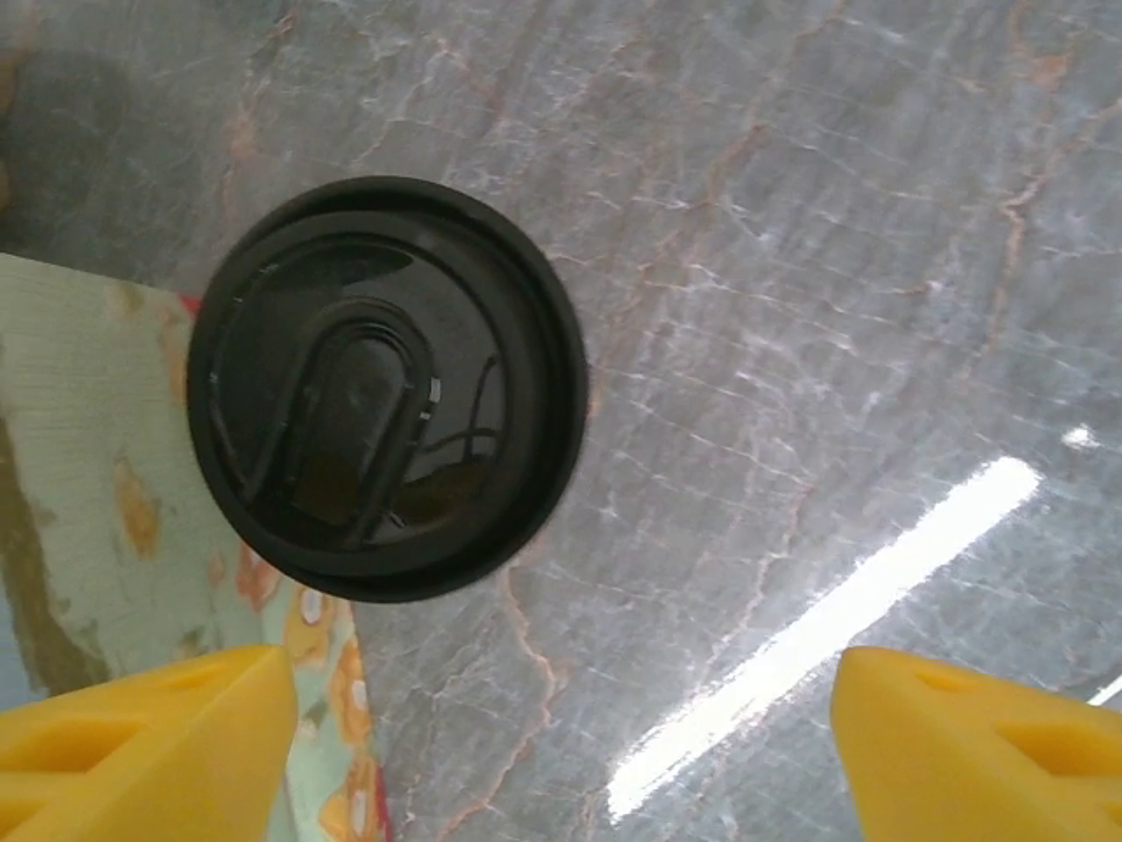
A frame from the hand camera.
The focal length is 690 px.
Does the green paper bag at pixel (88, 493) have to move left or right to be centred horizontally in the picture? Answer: Right
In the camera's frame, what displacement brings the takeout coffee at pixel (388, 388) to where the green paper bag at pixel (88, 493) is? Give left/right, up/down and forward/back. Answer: Left: 7 cm, then down: 2 cm, then forward: 1 cm
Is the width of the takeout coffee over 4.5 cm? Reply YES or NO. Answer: YES
